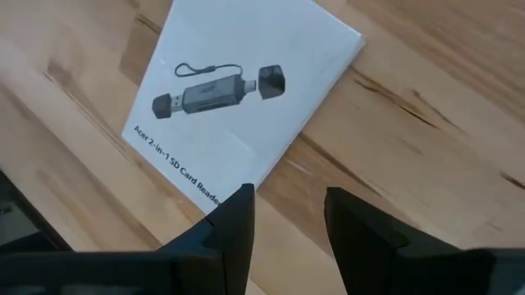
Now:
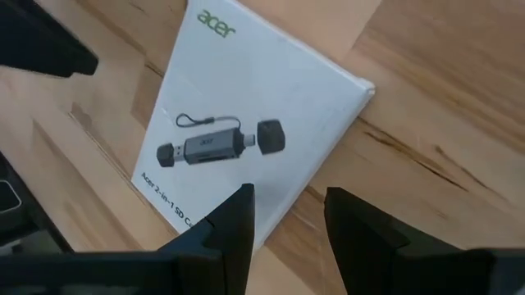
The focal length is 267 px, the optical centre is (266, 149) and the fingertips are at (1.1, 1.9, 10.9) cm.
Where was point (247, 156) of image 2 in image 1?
[247, 101]
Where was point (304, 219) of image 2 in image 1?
[295, 164]
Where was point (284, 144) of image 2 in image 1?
[284, 88]
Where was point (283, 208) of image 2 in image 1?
[276, 156]
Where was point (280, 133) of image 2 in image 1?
[281, 78]
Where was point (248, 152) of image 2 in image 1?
[248, 98]
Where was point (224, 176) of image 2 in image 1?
[221, 125]
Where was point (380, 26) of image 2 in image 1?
out of view
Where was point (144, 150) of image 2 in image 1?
[138, 103]
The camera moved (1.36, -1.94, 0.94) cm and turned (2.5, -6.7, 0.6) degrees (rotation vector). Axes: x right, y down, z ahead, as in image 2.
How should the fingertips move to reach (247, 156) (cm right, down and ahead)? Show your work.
In image 1: (247, 101)
Lens distortion: small
With the camera's turn undone = (247, 101) rotated by (-2.5, 6.7, -0.6) degrees = (278, 113)
Shift in y = 113 - 156 = -43 px
Pixels from centre = 113 - 149 = -36 px
Depth = (focal length * move down - pixels from centre * move ahead) / shift = (267 * (-1.94) - (-36) * 0.94) / (-43) = (-517.98 - (-33.84)) / (-43) = -484.14 / (-43) = 11.3 cm
Right of the camera = (x - centre x) * depth / focal length = (247 - 266) * 11.3 / 267 = -0.8 cm
Down from the camera = (y - centre y) * depth / focal length = (156 - 149) * 11.3 / 267 = 0.3 cm
Offset = (right, down, depth) - fingertips = (-0.8, 0.3, 11.3) - (1.1, 1.9, 10.9) = (-1.9, -1.6, 0.4) cm
Between the fingers? maybe
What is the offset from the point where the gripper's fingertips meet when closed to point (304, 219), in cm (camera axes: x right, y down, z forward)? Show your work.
In image 1: (295, 164)
Lens distortion: small
With the camera's turn undone = (295, 164) rotated by (-2.5, 6.7, -0.6) degrees = (328, 176)
Shift in y = 176 - 219 = -43 px
Pixels from centre = 176 - 149 = 27 px
Depth = (focal length * move down - pixels from centre * move ahead) / shift = (267 * (-1.94) - 27 * 0.94) / (-43) = (-517.98 - 25.38) / (-43) = -543.36 / (-43) = 12.6 cm
Right of the camera = (x - centre x) * depth / focal length = (304 - 266) * 12.6 / 267 = 1.8 cm
Down from the camera = (y - centre y) * depth / focal length = (219 - 149) * 12.6 / 267 = 3.3 cm
Offset = (right, down, depth) - fingertips = (1.8, 3.3, 12.6) - (1.1, 1.9, 10.9) = (0.7, 1.4, 1.7) cm
Between the fingers? no
